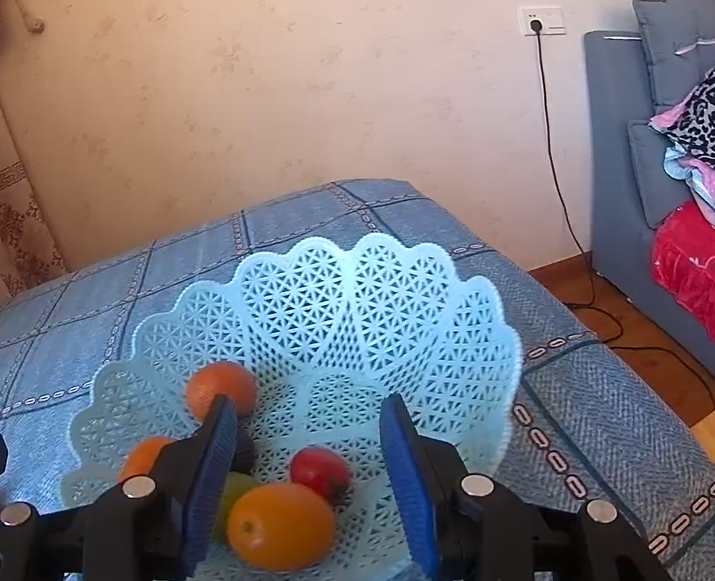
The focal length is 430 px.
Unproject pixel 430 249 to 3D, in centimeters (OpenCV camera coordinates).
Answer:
(3.8, -2.1, 21.9)

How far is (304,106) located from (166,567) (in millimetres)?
1106

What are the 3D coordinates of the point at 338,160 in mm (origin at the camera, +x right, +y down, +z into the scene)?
(-46, -351, 1117)

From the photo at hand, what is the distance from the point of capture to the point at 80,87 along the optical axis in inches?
32.98

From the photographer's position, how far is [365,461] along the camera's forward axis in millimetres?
188

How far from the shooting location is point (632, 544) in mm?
57

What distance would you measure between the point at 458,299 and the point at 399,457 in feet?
0.38

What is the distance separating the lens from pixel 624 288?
1314 millimetres

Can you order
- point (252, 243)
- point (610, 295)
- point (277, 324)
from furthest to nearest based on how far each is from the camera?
point (610, 295), point (252, 243), point (277, 324)

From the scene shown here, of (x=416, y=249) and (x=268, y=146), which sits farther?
(x=268, y=146)

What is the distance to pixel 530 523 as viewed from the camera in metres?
0.07

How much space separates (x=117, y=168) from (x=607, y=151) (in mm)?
1495

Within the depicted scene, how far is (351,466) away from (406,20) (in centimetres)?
112.9

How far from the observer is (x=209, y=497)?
80mm

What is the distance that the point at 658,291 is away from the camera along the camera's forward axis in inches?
44.62

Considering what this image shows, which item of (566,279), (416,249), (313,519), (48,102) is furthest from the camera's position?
(566,279)

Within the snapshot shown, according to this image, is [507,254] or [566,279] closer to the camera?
[507,254]

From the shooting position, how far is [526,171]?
1.26 m

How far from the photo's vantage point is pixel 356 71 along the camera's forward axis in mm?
1009

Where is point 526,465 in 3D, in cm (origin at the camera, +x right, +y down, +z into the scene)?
(7.9, 7.8, 17.2)

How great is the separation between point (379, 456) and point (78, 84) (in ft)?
3.75

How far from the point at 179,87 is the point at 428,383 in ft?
3.36

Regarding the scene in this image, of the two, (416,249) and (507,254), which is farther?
(507,254)
